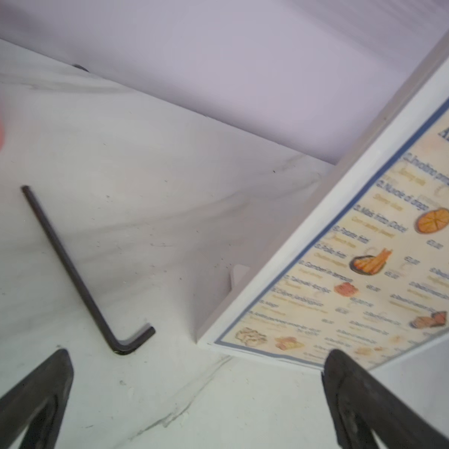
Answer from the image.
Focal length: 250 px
how far forward along the approach axis is the black Allen key seen at <78, 281> relative to the finger tips
13.4 centimeters.
The gripper needs to line up with the black Allen key seen at <78, 281>; what side-to-side move does that take?
12.3 centimeters to the left.
